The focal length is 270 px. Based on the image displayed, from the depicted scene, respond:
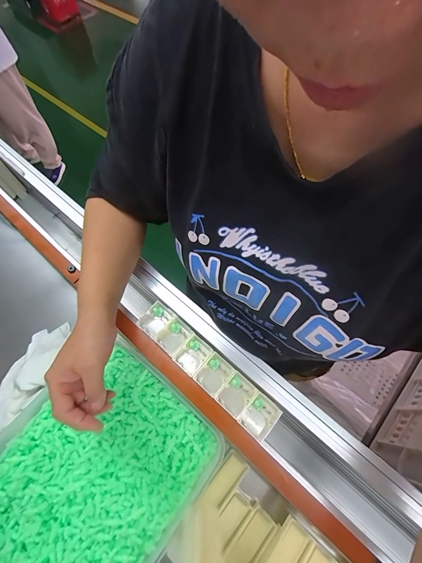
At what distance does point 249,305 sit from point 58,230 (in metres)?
0.566

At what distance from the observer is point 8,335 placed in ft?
2.239

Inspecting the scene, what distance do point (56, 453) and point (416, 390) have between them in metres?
0.698

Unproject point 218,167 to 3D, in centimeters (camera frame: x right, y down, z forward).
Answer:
(0.6, -9.4, 21.9)

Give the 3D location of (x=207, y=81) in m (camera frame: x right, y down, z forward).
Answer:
(-0.002, -0.142, 0.189)

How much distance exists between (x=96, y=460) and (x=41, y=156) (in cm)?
193.9

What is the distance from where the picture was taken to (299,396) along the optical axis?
1.215ft

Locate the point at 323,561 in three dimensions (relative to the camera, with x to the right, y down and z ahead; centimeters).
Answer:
(14.0, 34.8, 33.0)

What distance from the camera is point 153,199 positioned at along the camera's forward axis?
303mm

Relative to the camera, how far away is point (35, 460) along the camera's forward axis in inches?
14.09

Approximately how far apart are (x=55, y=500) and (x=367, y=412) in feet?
2.324

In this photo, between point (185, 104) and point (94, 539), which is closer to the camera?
point (185, 104)

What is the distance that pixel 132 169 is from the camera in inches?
11.16

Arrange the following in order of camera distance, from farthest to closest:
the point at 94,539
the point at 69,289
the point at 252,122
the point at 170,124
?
1. the point at 69,289
2. the point at 94,539
3. the point at 170,124
4. the point at 252,122

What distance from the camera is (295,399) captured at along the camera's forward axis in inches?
14.46

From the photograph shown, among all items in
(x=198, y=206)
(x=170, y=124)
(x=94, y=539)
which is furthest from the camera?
(x=94, y=539)

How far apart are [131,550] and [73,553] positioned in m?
0.067

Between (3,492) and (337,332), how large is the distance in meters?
0.455

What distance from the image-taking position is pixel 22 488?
0.349m

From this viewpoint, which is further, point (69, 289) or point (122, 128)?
point (69, 289)

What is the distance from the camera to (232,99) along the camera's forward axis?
0.622 ft

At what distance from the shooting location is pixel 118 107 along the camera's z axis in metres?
0.248

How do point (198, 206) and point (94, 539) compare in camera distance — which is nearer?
point (198, 206)
